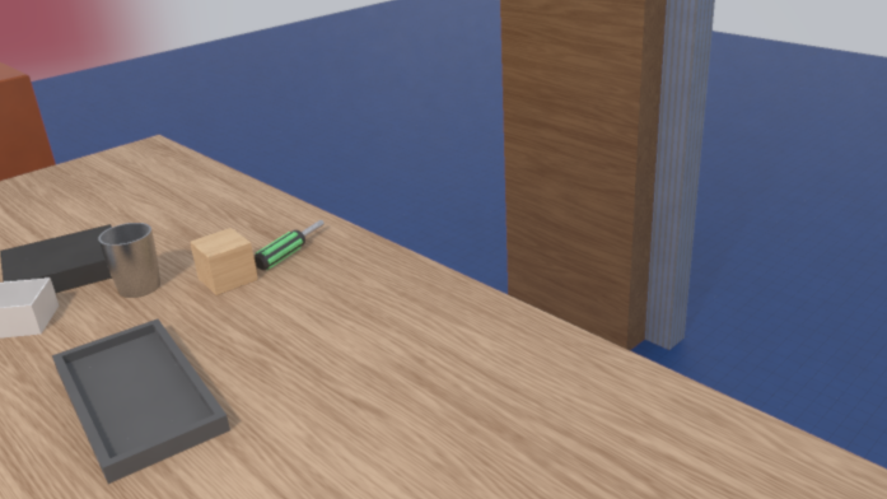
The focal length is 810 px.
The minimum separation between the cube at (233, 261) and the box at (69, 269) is 85 millimetres.
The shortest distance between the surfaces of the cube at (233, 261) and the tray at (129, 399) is 74 millimetres.
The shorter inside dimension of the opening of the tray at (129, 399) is 81 millimetres.
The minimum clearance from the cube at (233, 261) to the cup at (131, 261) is 35 millimetres.
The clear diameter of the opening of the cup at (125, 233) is 48 millimetres.
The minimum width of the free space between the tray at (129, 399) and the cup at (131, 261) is 80 millimetres.
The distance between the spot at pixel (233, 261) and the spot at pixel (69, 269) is 180 millimetres.
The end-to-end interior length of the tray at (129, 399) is 168 millimetres.
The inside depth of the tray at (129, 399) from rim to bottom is 9 millimetres.
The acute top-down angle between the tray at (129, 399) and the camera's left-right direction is 56 deg.
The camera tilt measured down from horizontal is 28 deg.
